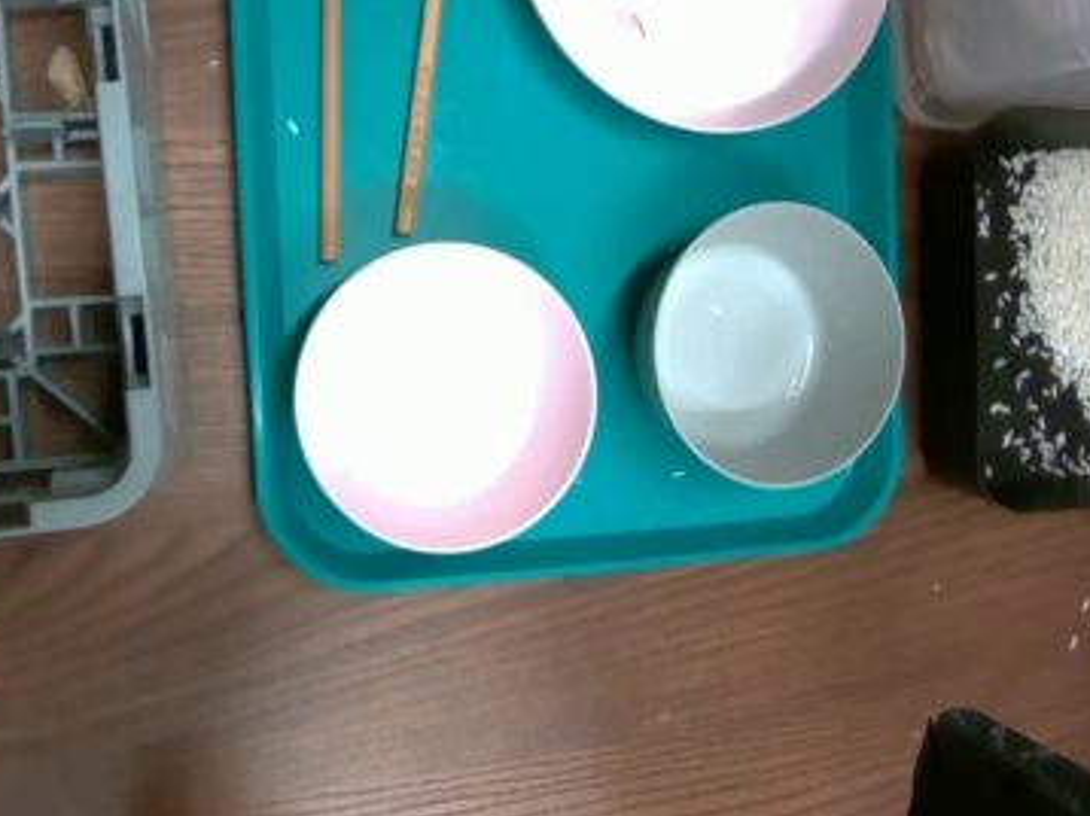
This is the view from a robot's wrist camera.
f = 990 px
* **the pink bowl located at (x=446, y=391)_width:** 119mm
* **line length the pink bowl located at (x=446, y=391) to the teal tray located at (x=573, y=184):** 112mm
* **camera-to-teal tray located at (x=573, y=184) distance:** 441mm
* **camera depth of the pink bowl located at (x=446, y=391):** 412mm
